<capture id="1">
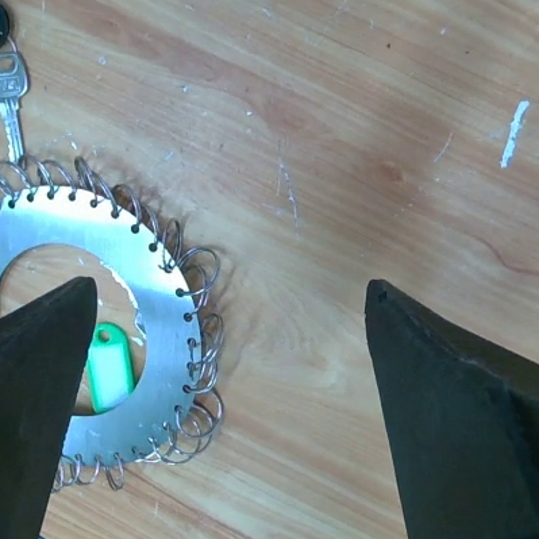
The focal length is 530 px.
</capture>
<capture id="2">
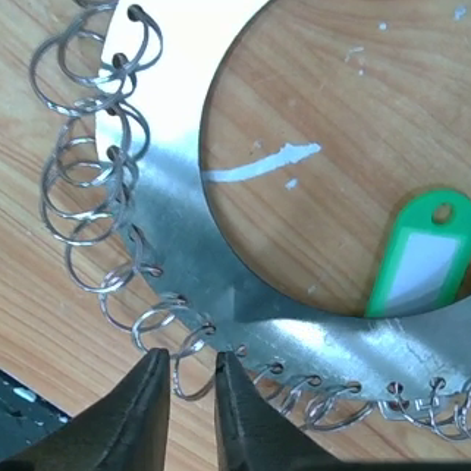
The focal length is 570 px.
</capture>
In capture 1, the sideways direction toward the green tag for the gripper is left.
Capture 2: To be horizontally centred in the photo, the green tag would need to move left.
